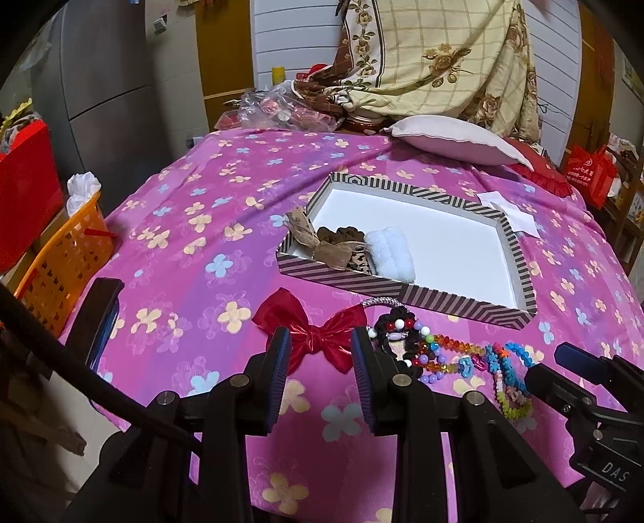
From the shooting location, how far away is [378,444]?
0.17 metres

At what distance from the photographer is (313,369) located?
22.4cm

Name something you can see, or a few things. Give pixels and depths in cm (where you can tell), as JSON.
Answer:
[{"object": "orange basket", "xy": [60, 262]}, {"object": "brown bow", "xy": [318, 246], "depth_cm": 27.8}, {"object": "dark scrunchie", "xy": [341, 233], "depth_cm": 32.6}, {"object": "white band", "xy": [392, 251]}]

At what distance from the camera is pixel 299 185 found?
1.418 ft

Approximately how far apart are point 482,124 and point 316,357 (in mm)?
1153

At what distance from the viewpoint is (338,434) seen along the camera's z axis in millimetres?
180

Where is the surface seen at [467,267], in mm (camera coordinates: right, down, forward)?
(206, -4, 309)

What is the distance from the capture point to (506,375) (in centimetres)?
19.4

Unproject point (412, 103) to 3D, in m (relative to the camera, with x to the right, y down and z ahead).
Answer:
(0.352, -0.652, 0.765)

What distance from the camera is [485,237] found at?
0.36 metres

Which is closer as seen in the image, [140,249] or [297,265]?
[297,265]

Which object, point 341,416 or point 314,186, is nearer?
point 341,416

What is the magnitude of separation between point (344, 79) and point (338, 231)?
0.91m

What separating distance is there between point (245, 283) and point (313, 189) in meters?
0.24

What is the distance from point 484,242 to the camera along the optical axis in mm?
347

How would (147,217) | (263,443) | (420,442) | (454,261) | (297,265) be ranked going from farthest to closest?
(147,217), (454,261), (297,265), (263,443), (420,442)

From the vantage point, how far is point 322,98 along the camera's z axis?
790mm

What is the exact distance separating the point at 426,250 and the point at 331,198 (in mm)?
189
